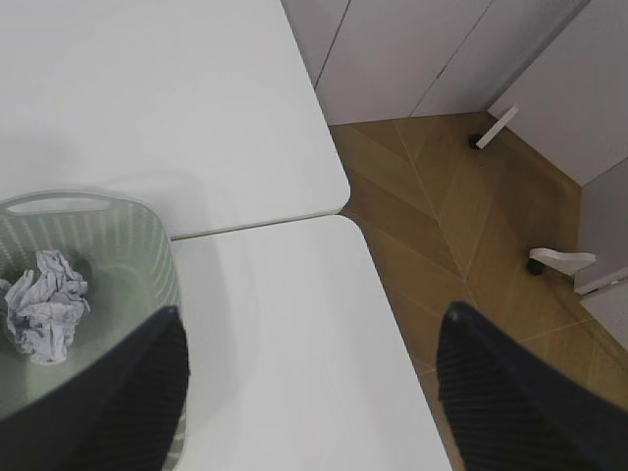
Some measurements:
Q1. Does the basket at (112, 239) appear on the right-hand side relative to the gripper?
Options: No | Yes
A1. No

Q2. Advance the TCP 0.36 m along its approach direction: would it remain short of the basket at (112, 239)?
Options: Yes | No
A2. No

